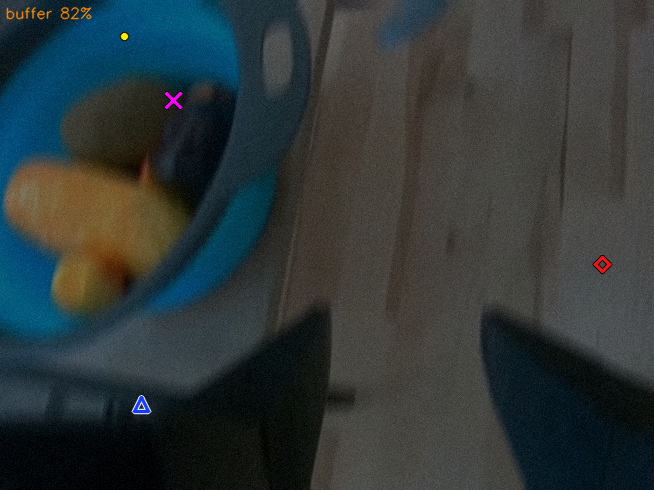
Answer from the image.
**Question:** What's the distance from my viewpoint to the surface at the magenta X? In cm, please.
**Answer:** around 25.7 centimetres

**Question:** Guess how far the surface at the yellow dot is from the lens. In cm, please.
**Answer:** around 25.9 centimetres

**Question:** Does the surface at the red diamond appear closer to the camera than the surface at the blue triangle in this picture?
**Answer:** no

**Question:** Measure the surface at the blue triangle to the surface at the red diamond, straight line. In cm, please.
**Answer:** around 31.0 centimetres

